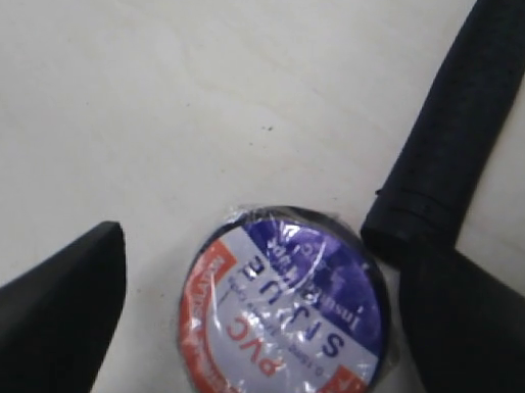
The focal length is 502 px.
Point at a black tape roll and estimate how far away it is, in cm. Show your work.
Position in the image: (284, 316)
Edges: (179, 305), (387, 305)
Size in pixels = 387 - 179 = 208 px
True size ≈ 4.7 cm
Distance from the camera = focal length * true size / size in pixels = 502 * 4.7 / 208 = 11.3 cm
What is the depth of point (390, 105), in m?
0.161
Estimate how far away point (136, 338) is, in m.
0.137
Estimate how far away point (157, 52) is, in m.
0.181
